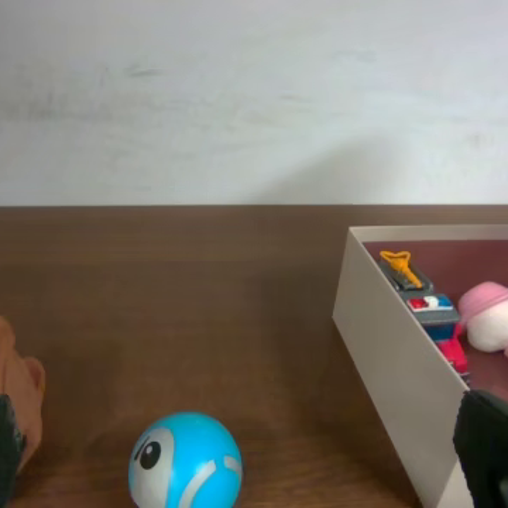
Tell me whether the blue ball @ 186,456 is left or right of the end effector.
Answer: Looks like left.
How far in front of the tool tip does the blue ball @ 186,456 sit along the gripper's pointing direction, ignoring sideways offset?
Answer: Approx. 0.084 m.
